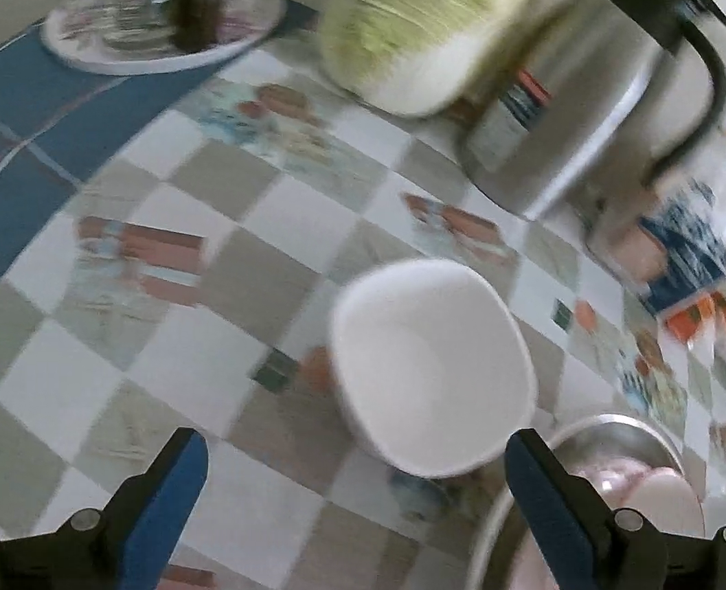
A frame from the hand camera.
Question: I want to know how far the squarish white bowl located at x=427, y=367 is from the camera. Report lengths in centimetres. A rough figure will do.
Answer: 27 centimetres or so.

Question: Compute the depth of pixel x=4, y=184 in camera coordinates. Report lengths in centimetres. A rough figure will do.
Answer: Close to 22 centimetres.

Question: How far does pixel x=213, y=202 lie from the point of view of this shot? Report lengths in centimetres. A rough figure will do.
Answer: 27 centimetres or so.

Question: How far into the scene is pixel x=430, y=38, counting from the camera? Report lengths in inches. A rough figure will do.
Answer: 11 inches or so.

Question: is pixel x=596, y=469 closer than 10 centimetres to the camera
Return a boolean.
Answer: false

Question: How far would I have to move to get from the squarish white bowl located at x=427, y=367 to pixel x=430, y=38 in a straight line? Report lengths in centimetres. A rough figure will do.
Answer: I'd say 24 centimetres.

